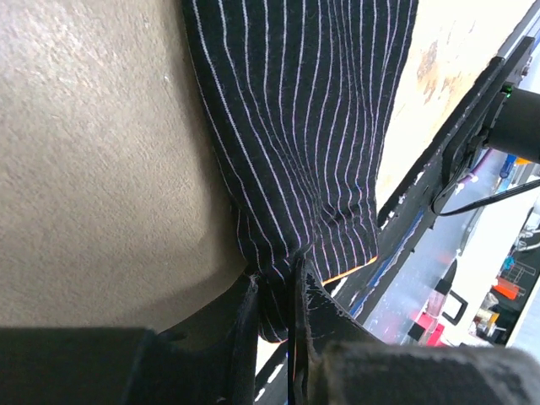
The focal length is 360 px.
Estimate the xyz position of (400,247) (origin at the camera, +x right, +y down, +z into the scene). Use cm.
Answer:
(11.7, 4.0, 31.5)

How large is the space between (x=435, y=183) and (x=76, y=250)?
31.3cm

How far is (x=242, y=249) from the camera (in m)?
0.126

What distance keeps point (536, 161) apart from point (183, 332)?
0.379m

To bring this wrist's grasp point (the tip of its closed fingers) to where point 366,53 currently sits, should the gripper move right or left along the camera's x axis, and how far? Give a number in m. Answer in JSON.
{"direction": "right", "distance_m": 0.028}

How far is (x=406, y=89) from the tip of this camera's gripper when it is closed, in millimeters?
122

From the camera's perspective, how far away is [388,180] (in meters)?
0.238

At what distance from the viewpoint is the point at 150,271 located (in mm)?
108

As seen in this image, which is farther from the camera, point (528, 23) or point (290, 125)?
point (528, 23)

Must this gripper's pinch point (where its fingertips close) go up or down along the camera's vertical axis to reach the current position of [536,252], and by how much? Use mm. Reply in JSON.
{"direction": "down", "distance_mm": 385}

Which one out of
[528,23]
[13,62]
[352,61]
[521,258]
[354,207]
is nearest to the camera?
[13,62]

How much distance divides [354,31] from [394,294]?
0.334m

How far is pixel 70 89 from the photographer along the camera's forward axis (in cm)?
7.2

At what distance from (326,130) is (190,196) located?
0.052m

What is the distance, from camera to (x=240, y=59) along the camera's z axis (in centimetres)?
9.0

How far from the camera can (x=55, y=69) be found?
0.069 metres

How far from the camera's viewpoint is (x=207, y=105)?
0.308ft

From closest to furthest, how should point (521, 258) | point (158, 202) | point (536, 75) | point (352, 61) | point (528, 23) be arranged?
point (158, 202) → point (352, 61) → point (528, 23) → point (536, 75) → point (521, 258)

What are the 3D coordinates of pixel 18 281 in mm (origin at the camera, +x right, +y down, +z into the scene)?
(-53, 17, 81)

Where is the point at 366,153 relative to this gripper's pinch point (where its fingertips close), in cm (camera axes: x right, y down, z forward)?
(3.4, -4.7, 0.1)

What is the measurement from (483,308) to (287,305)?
3.208 meters

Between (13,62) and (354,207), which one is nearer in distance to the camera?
(13,62)

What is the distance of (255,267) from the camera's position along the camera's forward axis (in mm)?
128

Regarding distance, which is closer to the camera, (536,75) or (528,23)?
(528,23)

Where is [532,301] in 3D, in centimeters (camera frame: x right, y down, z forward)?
(206.1, 77.9, 263.9)

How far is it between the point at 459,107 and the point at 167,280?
304 millimetres

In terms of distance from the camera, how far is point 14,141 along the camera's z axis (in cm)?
6.9
